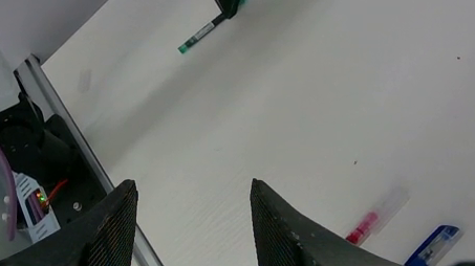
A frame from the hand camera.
The left/right displacement of the green pen relative to the tool tip is 4 cm right.
Only counting the approach direction, the green pen is forward of the fingertip plane by 40 cm.
